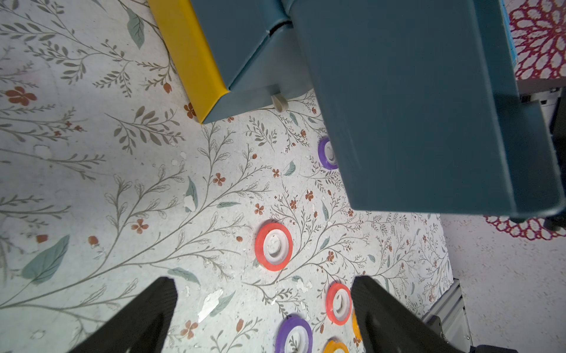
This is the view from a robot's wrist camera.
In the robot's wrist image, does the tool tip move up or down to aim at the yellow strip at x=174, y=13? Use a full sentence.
In the camera picture, the vertical way to aim at the yellow strip at x=174, y=13 is up.
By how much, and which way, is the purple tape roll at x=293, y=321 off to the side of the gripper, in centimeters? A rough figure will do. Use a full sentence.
To line the gripper up with the purple tape roll at x=293, y=321, it needs to move 3 cm to the right.
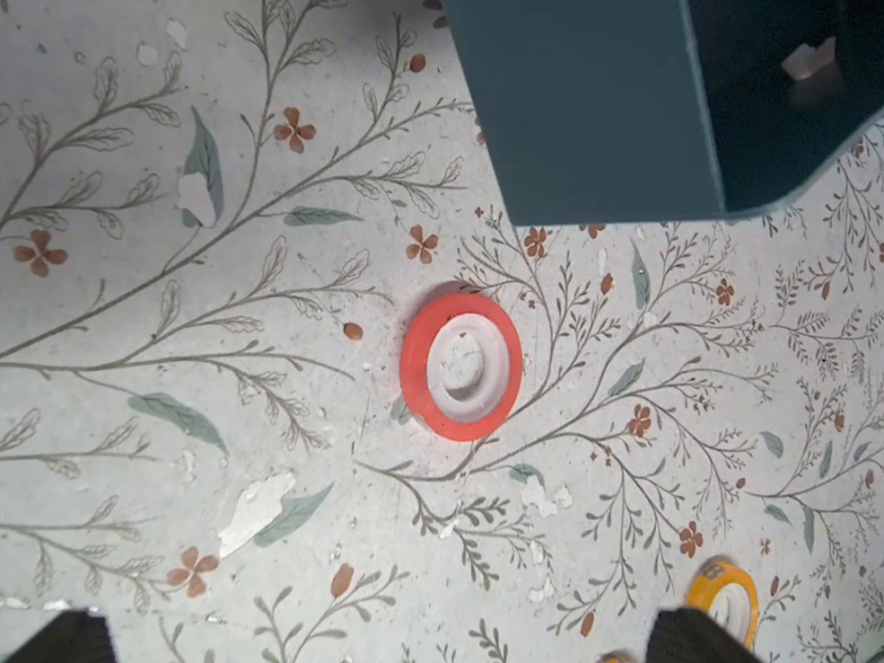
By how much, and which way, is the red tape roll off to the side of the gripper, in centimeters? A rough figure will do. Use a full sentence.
To line the gripper up with the red tape roll, it needs to move 3 cm to the right.
